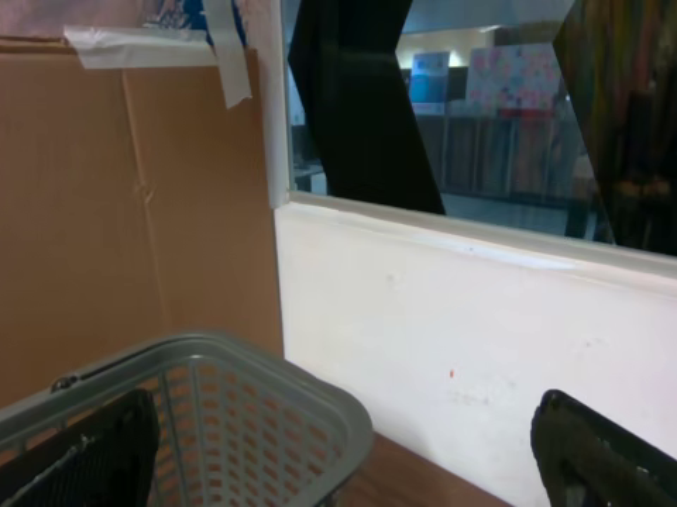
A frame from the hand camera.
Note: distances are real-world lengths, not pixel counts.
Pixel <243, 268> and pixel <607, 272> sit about 52.5 centimetres from each other.
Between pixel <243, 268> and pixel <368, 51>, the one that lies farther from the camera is pixel <243, 268>.
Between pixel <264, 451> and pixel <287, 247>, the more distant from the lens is pixel <287, 247>.
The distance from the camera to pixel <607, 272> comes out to 48.3 centimetres.
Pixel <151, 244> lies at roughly 63.2 centimetres from the camera.
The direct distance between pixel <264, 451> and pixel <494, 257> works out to 35.2 centimetres.
